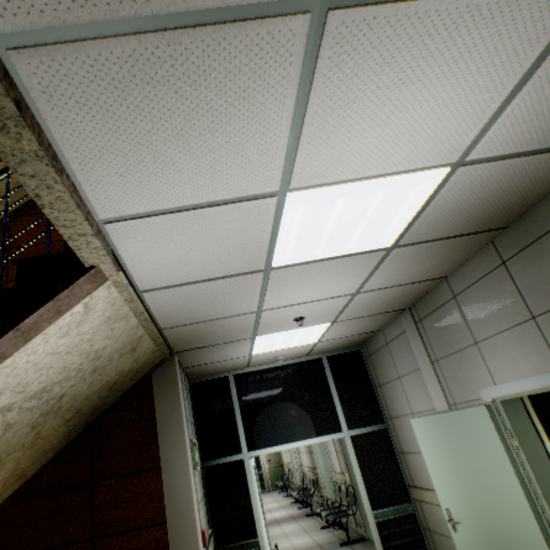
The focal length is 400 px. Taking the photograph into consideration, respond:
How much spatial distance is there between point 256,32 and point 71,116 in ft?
2.34

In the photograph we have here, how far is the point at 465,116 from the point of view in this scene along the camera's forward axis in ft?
6.38

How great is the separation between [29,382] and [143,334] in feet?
3.58

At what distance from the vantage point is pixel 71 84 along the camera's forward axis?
1.22 metres

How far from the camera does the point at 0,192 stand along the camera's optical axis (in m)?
4.62

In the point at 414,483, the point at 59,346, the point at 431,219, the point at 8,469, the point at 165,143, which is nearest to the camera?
the point at 165,143

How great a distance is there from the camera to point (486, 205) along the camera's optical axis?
2.93 meters

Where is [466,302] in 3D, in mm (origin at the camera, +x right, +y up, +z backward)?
(1844, -255, -4145)

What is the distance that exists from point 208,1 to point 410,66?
841mm

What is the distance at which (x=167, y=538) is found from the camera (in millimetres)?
3955

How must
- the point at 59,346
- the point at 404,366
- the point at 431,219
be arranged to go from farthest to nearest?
the point at 404,366
the point at 431,219
the point at 59,346

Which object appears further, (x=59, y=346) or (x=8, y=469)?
(x=8, y=469)

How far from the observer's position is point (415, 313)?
16.8 ft

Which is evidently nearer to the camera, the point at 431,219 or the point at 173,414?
the point at 431,219

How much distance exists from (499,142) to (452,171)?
0.26 metres

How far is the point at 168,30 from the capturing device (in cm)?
116

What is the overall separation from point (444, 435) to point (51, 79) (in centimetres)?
496

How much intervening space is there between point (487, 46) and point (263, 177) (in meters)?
1.02

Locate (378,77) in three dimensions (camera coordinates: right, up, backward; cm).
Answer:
(39, 77, -157)

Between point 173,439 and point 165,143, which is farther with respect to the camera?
point 173,439

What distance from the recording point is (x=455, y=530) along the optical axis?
475 cm

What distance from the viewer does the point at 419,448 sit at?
5.71 metres

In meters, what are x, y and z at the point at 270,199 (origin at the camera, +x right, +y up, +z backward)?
(-0.04, 0.42, -2.16)
